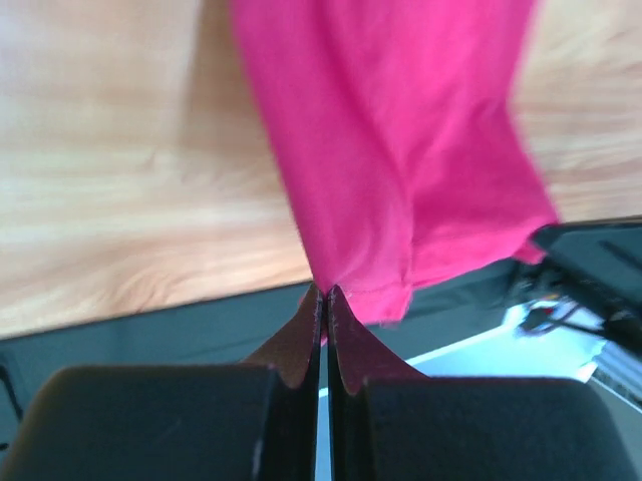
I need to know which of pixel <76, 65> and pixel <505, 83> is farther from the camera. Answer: Pixel <505, 83>.
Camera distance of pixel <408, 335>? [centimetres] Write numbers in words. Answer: Thirty-six centimetres.
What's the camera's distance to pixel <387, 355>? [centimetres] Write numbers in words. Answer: Nine centimetres.
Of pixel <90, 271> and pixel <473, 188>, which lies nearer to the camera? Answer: Pixel <90, 271>.
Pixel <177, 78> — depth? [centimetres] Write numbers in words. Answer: Seventeen centimetres.
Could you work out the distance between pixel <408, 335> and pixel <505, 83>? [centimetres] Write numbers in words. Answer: Twenty-three centimetres.
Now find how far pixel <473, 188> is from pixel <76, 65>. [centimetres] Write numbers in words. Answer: Twenty-one centimetres.
